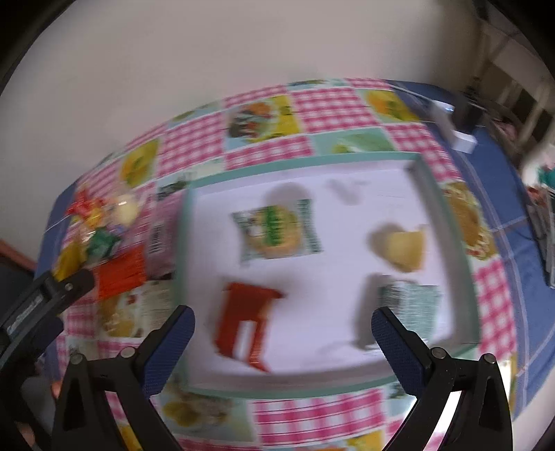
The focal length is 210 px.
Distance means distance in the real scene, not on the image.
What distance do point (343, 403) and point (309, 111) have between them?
39.0 centimetres

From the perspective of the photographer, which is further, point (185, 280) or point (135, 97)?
point (135, 97)

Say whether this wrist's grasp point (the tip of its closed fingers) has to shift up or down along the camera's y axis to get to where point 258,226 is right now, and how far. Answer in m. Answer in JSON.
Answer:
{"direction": "up", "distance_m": 0.054}

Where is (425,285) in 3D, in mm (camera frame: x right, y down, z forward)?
(128, 37, 156)

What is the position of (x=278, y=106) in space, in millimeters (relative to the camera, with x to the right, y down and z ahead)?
(-5, -233, 307)

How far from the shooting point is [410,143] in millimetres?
250

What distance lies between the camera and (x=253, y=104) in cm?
31.7

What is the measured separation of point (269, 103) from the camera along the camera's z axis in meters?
0.312

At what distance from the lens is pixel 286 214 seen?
20.6 cm

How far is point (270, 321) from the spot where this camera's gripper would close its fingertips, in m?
0.072

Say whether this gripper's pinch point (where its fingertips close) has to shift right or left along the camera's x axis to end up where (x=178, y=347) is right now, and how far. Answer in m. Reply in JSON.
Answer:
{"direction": "left", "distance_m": 0.049}

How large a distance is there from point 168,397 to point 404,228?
0.327 meters

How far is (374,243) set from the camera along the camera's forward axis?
0.668ft

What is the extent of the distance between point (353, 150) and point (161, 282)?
289 millimetres

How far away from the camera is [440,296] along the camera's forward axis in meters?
0.171

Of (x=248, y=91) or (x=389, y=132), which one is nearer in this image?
(x=389, y=132)

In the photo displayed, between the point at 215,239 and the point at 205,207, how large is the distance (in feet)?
0.156

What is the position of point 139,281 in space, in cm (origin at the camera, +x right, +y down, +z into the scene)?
(-17.3, 4.6, 21.9)

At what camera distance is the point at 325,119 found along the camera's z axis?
287 mm

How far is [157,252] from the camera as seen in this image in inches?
7.77

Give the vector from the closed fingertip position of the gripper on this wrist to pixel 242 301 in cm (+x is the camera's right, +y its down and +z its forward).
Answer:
(-3.4, 1.3, 4.7)

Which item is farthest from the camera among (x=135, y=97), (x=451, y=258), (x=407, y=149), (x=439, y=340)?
(x=135, y=97)

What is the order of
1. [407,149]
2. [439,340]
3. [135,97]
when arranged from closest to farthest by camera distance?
[439,340]
[407,149]
[135,97]

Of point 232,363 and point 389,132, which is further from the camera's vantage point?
point 389,132

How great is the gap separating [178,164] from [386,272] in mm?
325

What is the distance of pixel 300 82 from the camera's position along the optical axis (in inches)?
13.00

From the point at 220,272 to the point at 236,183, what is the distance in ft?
0.350
